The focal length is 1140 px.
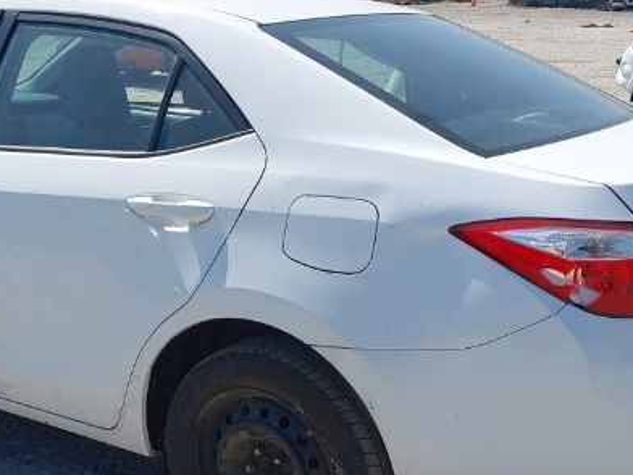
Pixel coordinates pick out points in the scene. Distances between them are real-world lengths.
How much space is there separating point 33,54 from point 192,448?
4.76 ft

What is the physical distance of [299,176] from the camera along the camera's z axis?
10.1 ft

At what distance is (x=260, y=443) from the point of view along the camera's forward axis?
319 cm

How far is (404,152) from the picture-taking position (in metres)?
3.02

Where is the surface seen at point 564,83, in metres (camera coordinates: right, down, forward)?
(0.84, -0.53, 4.03)

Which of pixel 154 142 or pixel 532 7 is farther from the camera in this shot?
pixel 532 7

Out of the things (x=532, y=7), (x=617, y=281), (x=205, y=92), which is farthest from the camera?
(x=532, y=7)

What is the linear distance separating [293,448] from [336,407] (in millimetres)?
224

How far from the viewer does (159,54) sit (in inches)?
139

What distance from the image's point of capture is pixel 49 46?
378 centimetres

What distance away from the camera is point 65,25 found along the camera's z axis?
3.77 m

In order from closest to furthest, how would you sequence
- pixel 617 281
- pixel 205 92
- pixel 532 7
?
pixel 617 281
pixel 205 92
pixel 532 7

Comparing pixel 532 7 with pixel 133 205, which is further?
pixel 532 7

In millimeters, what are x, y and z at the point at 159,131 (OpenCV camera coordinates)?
(-475, -319, 3418)

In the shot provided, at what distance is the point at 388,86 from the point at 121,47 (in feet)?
2.97

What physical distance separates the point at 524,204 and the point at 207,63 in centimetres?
108

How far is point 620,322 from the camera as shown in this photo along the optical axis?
9.22 ft

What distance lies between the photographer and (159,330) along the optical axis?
10.6 feet

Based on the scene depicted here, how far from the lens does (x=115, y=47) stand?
367 cm

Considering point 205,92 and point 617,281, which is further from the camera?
point 205,92

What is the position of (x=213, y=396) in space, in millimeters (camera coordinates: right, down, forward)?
(-290, 450, 3198)

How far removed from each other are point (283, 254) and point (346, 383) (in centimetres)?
38

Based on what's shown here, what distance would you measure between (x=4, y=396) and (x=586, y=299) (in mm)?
1937
